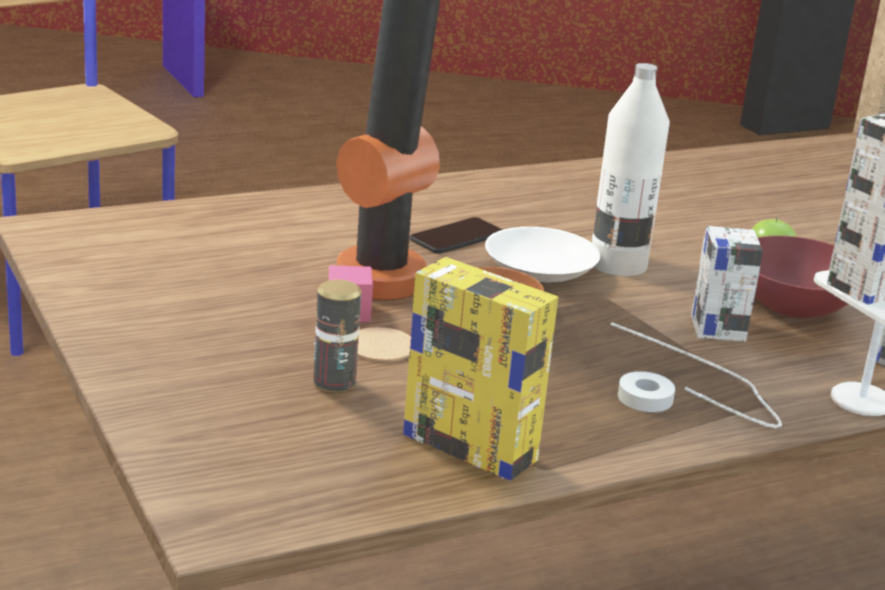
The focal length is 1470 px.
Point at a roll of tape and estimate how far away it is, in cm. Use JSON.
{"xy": [646, 392], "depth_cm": 183.4}
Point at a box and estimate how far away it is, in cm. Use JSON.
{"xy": [478, 366], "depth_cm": 163.1}
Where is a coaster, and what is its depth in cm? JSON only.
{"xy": [383, 345], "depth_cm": 192.5}
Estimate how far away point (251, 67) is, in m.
5.333
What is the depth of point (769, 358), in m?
1.991
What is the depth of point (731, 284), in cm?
199.4
